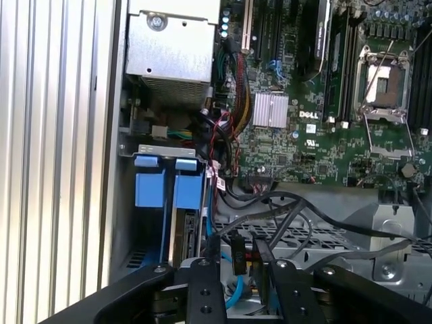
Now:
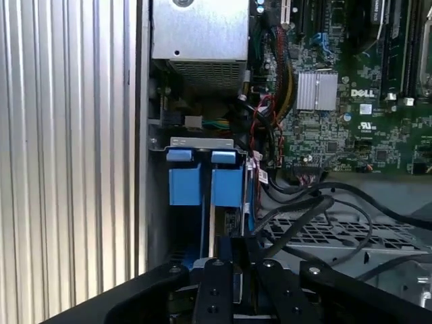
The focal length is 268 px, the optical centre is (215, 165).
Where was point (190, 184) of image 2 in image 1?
[154, 188]
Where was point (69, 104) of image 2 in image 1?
[31, 105]
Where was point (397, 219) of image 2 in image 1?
[334, 224]
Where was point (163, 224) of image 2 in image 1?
[126, 225]
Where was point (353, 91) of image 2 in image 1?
[301, 112]
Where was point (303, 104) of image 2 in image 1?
[258, 121]
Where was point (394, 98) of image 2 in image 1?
[333, 121]
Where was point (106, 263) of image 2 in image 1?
[62, 267]
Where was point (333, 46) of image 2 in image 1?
[285, 72]
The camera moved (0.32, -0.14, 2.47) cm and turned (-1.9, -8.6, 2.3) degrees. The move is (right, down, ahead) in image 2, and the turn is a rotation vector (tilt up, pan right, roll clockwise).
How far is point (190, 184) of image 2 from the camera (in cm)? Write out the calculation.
In image 1: (154, 188)
Lens distortion: small
Corrected for the turn = (154, 188) rotated by (1.9, 8.6, -2.3) degrees = (196, 180)
Shift in x = 196 - 190 = 6 px, too small to triangulate
Depth by eye ≈ 18.8 cm
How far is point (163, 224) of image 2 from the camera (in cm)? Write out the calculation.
In image 1: (126, 225)
Lens distortion: small
Corrected for the turn = (126, 225) rotated by (1.9, 8.6, -2.3) degrees = (171, 216)
Shift in x = 171 - 163 = 8 px, too small to triangulate
Depth by eye ≈ 23.7 cm
